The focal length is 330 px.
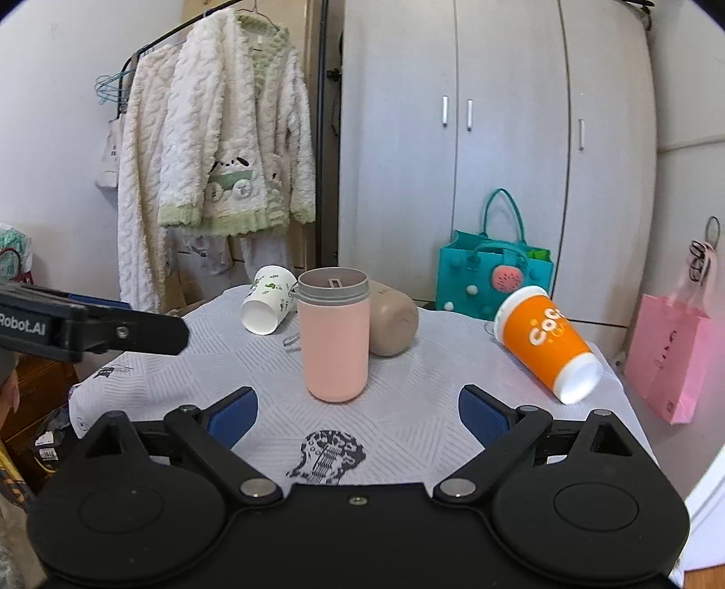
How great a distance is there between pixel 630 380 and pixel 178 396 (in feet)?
3.518

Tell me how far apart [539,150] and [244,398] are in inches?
40.12

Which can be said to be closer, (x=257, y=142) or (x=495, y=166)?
(x=257, y=142)

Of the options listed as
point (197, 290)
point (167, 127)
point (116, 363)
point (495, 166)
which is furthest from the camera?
point (197, 290)

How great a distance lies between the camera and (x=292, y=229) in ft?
3.735

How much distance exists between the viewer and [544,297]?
35.9cm

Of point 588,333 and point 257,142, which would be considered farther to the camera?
point 588,333

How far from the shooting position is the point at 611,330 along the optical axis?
914 mm

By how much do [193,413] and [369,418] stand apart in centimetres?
20.9

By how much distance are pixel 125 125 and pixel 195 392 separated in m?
0.884

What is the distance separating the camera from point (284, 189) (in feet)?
3.110

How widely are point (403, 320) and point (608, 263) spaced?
2.984 feet

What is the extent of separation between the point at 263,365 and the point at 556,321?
0.320 m

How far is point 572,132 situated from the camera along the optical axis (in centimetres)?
73.6

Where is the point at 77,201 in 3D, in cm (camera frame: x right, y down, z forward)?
(-114.0, -46.4, 96.5)

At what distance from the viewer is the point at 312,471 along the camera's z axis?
225 millimetres

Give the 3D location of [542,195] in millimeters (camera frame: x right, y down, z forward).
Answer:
(546, -351, 835)

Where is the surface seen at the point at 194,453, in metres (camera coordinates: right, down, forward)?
(-0.036, 0.031, 0.065)

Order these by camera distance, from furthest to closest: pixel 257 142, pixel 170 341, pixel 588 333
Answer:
pixel 588 333
pixel 257 142
pixel 170 341

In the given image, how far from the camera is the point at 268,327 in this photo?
0.412 meters

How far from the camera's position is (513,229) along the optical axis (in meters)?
0.888

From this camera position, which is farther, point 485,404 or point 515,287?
point 515,287

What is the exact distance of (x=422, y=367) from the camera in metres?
0.359
